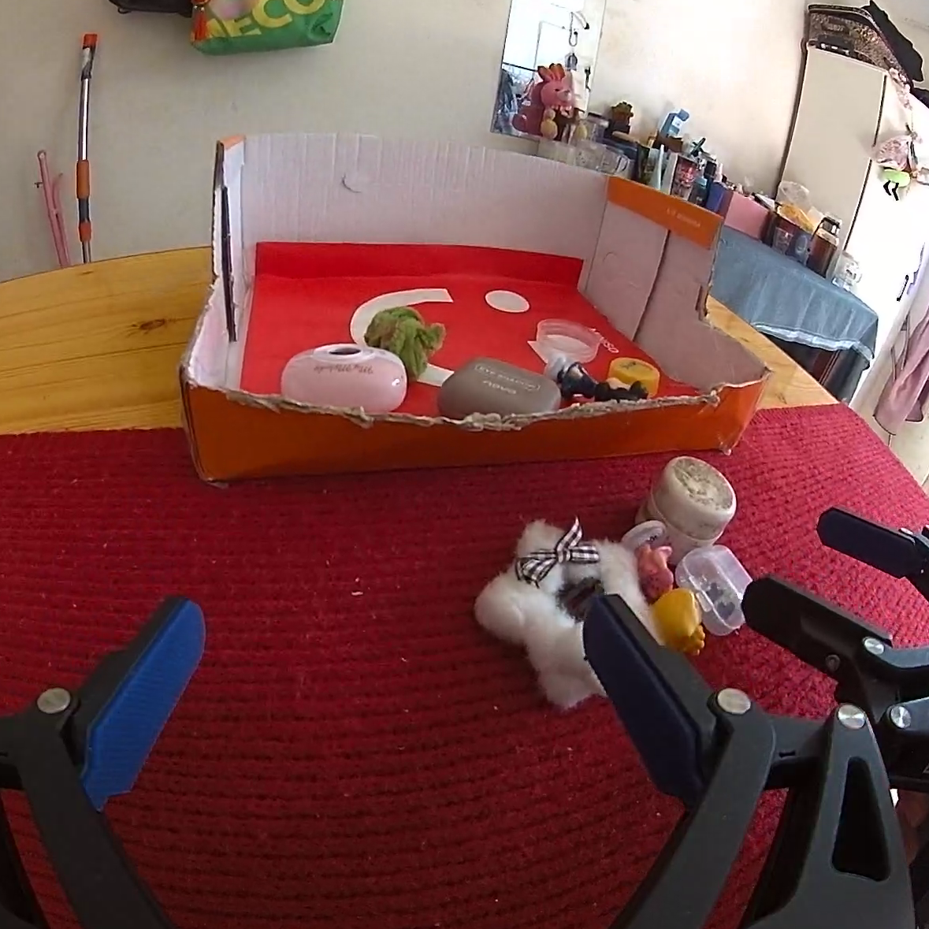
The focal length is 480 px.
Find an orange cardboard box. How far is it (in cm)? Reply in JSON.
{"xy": [643, 246], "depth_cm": 28.5}
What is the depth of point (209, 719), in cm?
11.2
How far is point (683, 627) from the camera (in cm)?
12.7
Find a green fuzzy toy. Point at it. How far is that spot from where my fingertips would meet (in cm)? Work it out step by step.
Where the fingertips would meet: pixel (392, 589), depth ≈ 13.1 cm
Green fuzzy toy: pixel (398, 331), depth ≈ 21.9 cm
Ahead = object depth - fingertip depth = 21.9 - 13.1 = 8.8 cm
Right of the fingertips ≈ 0.3 cm
Down from the fingertips ≈ -9.6 cm
Total distance = √(ahead² + right² + down²) = √(8.8² + 0.3² + (-9.6)²) = 13.0 cm
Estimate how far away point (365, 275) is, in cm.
33.0
